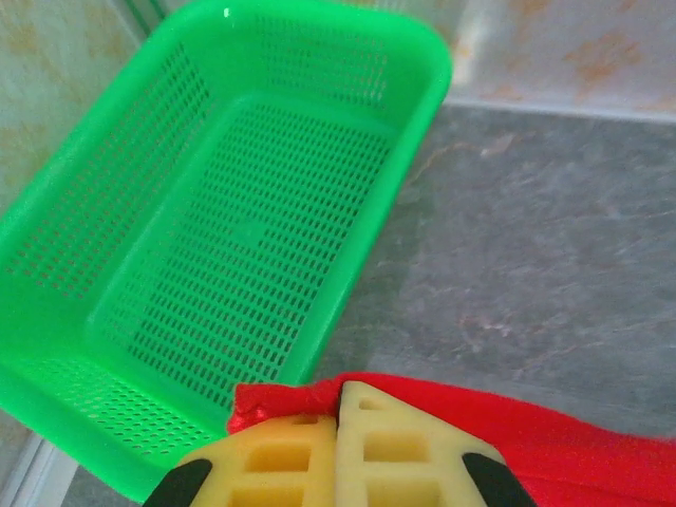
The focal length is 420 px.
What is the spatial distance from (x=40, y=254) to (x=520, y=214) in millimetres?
390

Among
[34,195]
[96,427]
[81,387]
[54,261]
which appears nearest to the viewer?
[96,427]

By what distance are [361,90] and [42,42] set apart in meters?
0.269

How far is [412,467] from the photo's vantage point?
61mm

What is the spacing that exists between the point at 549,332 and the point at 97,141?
1.270 feet

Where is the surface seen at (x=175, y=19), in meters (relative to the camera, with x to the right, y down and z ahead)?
(-0.142, -0.212, 0.372)

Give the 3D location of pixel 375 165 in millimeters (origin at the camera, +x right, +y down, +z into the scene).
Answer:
(39, -83, 385)

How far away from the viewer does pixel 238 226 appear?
0.379 meters

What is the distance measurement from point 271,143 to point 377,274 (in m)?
0.174

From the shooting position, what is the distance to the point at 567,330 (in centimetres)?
30.6

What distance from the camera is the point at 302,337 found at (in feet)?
0.774

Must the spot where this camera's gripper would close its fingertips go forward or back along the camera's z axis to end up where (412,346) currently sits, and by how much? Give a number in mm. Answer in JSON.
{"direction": "forward", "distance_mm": 225}

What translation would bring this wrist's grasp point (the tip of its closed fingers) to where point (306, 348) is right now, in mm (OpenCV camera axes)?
(-16, 17, 138)

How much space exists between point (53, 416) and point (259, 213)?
0.707 feet

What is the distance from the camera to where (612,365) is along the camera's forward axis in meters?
0.291

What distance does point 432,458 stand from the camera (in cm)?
6.3

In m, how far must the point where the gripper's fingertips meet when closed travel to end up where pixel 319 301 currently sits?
0.149

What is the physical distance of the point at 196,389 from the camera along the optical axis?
1.077 ft

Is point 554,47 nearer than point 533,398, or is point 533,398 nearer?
point 533,398

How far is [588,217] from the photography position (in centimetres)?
33.9

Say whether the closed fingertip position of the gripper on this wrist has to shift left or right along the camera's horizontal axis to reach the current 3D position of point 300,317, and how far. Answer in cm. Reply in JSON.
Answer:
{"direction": "left", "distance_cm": 2.7}

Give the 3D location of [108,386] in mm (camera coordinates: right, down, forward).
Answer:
(-165, 97, 303)

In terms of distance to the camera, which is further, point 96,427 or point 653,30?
point 653,30

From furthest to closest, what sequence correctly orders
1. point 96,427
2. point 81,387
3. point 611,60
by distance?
point 611,60
point 81,387
point 96,427

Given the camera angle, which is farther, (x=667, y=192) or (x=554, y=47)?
(x=554, y=47)

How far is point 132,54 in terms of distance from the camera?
16.85 inches

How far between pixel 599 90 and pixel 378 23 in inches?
8.64
